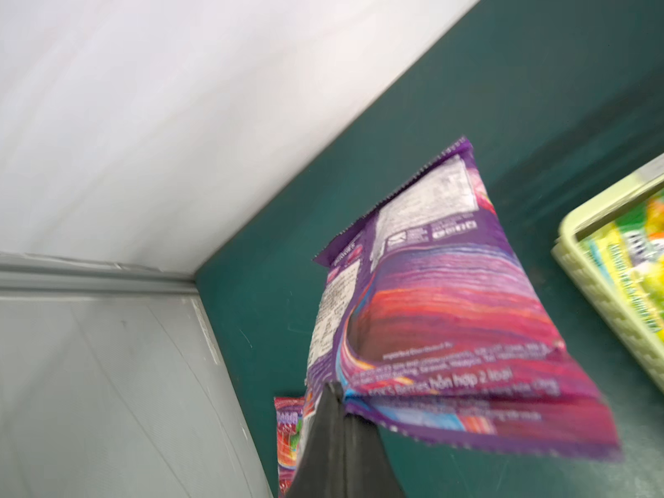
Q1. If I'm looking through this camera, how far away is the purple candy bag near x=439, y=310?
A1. It's 0.08 m away.

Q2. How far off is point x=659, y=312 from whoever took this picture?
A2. 0.20 m or so.

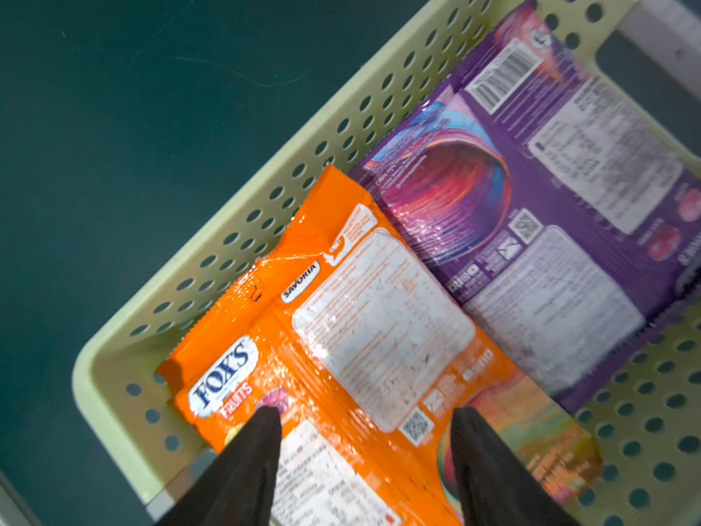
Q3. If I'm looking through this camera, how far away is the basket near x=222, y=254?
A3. It's 0.14 m away.

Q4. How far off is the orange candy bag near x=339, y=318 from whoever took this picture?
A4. 0.14 m or so.

